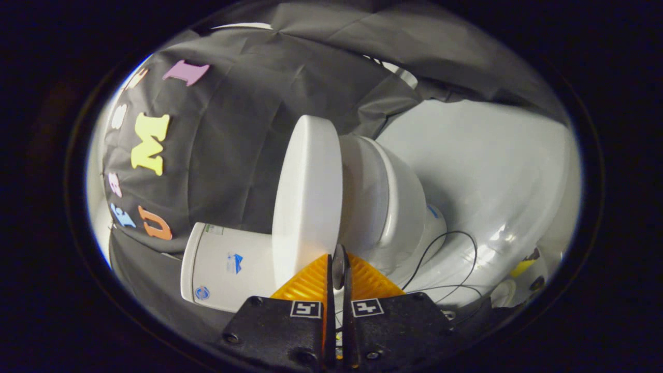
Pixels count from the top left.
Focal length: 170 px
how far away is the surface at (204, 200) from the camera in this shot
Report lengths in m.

Relative to the camera, the surface at (204, 200) sits at a depth of 0.841 m.

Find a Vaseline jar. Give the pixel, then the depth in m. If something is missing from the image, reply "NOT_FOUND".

NOT_FOUND

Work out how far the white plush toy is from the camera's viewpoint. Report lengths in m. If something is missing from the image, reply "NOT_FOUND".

NOT_FOUND

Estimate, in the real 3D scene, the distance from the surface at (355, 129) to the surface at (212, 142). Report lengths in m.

distance from the surface at (355, 129) to the surface at (212, 142) is roughly 0.904 m

